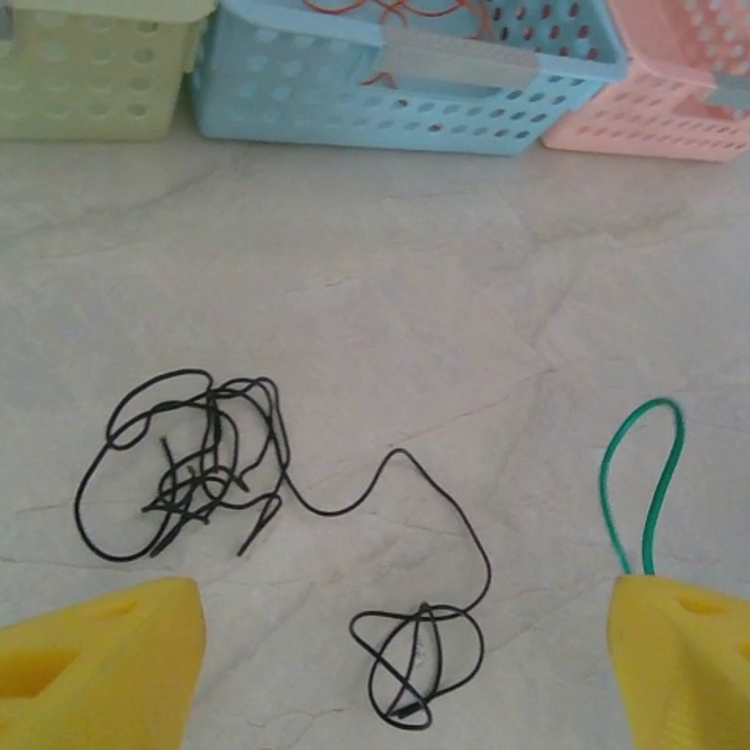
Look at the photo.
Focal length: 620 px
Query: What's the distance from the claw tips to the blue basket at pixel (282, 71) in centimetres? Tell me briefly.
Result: About 22.7 centimeters straight-line.
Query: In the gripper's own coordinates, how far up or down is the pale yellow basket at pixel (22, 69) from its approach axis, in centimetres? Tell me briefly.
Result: Go 7.6 centimeters up.
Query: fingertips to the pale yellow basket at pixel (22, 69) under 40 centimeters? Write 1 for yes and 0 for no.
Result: 1
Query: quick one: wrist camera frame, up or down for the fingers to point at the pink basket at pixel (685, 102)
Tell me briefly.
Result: Shift up.
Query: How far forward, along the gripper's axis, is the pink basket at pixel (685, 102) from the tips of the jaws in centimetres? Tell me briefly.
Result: 33.9 centimeters in the pointing direction.
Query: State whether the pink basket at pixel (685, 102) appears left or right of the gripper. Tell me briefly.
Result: Right, I think.
